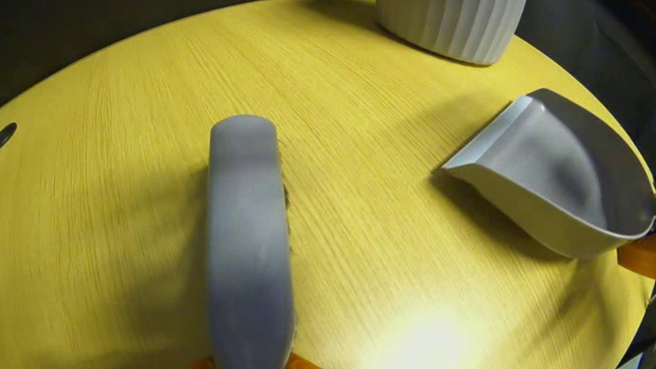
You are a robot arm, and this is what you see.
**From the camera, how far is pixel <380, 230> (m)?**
Close to 0.173 m.

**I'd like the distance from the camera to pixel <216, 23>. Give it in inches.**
Looks like 12.3 in.

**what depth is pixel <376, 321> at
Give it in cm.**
14.3 cm, roughly.

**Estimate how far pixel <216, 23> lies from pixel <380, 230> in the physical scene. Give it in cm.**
Just about 34.9 cm.

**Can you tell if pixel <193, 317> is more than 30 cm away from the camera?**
no

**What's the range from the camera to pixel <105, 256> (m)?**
Maybe 0.139 m.

